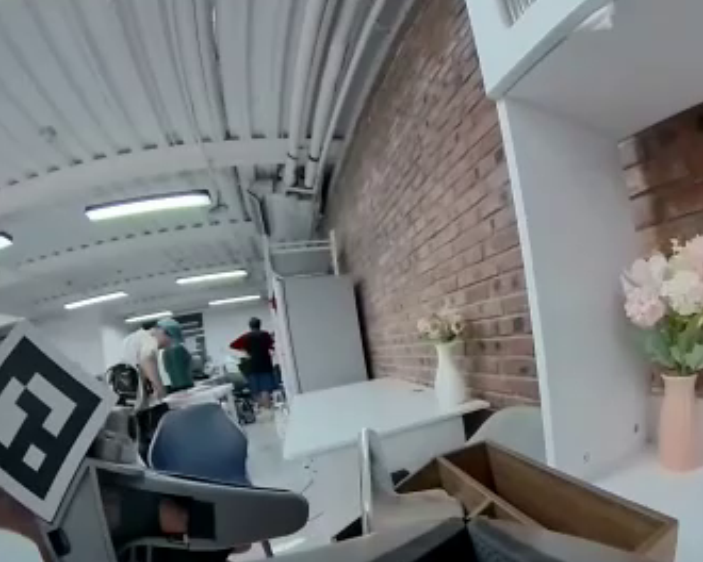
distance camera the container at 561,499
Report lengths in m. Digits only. 0.151
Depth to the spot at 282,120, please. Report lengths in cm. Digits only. 285.4
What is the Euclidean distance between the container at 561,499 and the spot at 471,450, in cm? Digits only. 10.2
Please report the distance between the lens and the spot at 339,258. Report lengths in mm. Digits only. 3139
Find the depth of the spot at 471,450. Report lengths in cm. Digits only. 24.8
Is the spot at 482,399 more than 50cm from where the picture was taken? Yes.
